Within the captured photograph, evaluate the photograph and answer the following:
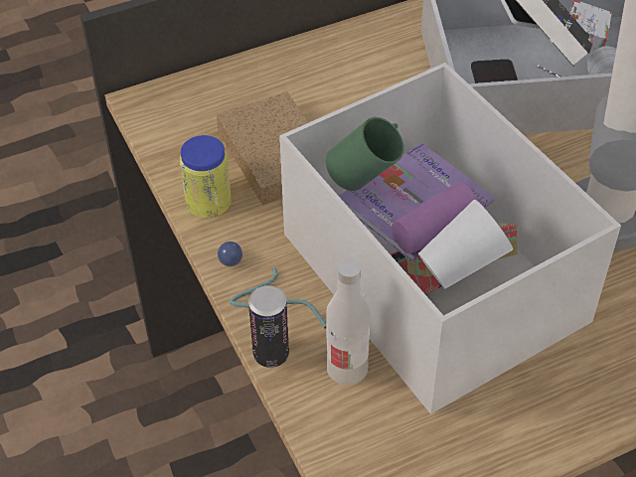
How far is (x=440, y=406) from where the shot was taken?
1598mm

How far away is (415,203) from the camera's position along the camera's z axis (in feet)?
5.510

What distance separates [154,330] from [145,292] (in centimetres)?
14.3

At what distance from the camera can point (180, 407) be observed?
2.580 m

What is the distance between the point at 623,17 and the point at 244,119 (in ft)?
2.235

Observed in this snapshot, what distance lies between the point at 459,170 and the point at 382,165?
28.9cm

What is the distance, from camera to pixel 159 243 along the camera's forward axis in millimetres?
2396

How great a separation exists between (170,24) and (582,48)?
28.18 inches

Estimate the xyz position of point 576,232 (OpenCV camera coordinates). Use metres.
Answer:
(0.371, -0.009, 1.620)

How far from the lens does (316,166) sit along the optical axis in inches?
68.32

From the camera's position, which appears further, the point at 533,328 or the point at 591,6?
the point at 591,6

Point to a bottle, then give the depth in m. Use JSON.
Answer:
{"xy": [348, 327], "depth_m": 1.524}

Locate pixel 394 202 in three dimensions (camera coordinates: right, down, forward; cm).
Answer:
(11.2, -5.4, 166.8)

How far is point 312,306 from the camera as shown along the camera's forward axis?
1.713 m

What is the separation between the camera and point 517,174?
66.72 inches

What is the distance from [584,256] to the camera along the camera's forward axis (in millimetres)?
1534

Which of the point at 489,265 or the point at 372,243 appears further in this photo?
the point at 489,265
